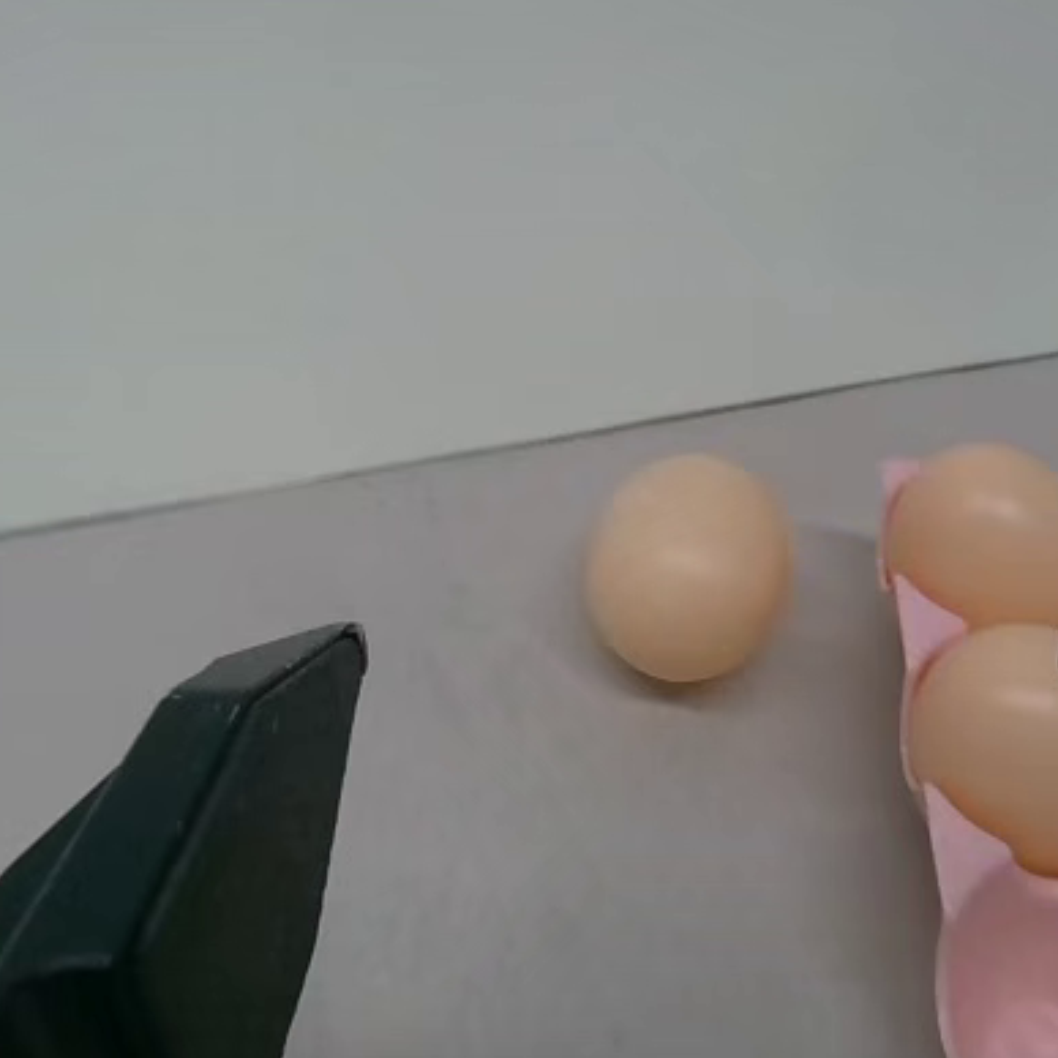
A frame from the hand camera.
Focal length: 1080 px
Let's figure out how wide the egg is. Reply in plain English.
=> roughly 41 mm
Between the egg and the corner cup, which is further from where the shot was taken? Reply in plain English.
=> The egg is deeper.
